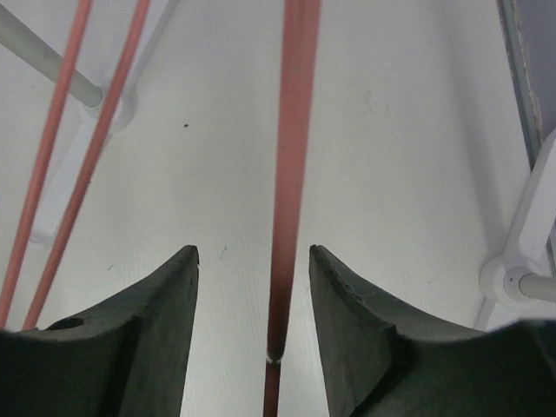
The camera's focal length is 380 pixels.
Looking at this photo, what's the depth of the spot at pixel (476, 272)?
That's 437 millimeters.
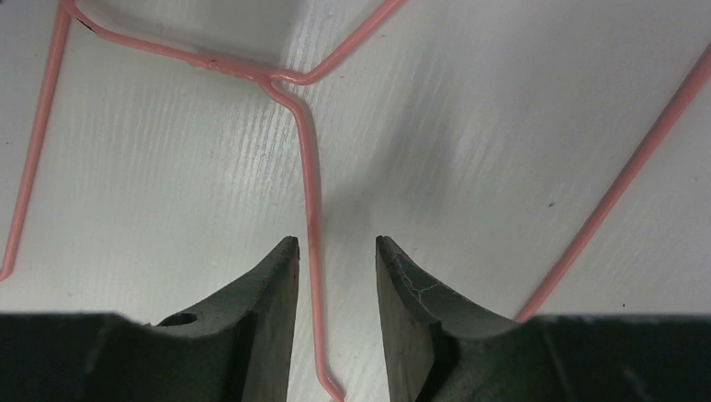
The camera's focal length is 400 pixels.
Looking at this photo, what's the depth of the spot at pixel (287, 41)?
That's 143 millimeters.
